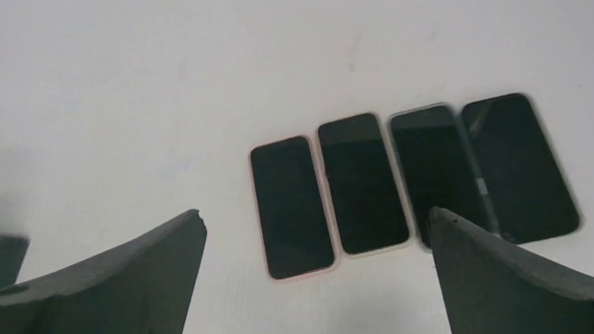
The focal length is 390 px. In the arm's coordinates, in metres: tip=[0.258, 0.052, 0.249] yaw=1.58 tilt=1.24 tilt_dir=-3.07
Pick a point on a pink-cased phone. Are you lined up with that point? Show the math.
Pink-cased phone: pixel (290, 206)
Where the gripper would land, going straight down: (360, 276)
Offset right in the image ≈ -0.069 m
Offset up in the image ≈ 0.071 m
Image right, in the arm's axes = (cos(yaw), sin(yaw)) = (cos(1.58), sin(1.58)) = (-0.009, 1.000)
Image up, in the arm's axes = (-sin(yaw), cos(yaw)) = (-1.000, -0.009)
Move = offset right · image right + offset up · image up = -0.069 · (-0.009, 1.000) + 0.071 · (-1.000, -0.009) = (-0.070, -0.070) m
Goal = tip + move = (0.258, 0.052) + (-0.070, -0.070) = (0.188, -0.018) m
Distance to move = √((-0.070)² + (-0.070)²) = 0.099 m
Lined up (within 0.02 m)? 0.099 ≥ 0.02, so no
